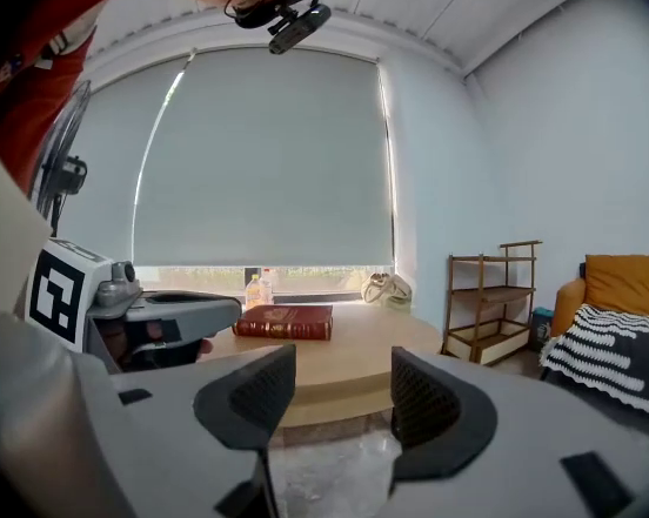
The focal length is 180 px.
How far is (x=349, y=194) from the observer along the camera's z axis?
3.558 feet

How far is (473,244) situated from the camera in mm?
1038

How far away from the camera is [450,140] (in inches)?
40.68

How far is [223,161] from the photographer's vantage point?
95.6cm

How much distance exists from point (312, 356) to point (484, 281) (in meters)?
1.434

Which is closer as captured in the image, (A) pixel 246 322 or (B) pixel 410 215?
(A) pixel 246 322

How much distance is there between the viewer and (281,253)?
39.81 inches

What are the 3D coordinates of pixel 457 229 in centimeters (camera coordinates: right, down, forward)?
(90.5, -20.6, 101.4)

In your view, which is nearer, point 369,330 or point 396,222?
point 369,330

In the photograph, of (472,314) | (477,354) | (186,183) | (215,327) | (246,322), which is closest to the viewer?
(215,327)

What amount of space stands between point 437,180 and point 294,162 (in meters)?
0.943

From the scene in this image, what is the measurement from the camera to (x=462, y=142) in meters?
1.058

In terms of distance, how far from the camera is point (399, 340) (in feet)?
1.358

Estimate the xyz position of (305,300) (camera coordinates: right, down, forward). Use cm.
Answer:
(-12.7, 26.5, 113.3)

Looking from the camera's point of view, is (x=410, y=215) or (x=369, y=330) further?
(x=410, y=215)

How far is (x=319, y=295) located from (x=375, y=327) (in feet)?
2.193

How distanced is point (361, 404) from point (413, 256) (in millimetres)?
876

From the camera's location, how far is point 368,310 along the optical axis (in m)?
0.673

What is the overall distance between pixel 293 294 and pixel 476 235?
54.84 inches

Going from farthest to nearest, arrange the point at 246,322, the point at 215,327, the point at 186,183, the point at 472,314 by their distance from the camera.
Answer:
the point at 472,314
the point at 186,183
the point at 246,322
the point at 215,327

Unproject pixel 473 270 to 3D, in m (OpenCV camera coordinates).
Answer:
(1.075, 0.084, 1.037)

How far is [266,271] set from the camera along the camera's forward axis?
102.7 centimetres

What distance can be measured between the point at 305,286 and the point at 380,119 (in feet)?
4.556
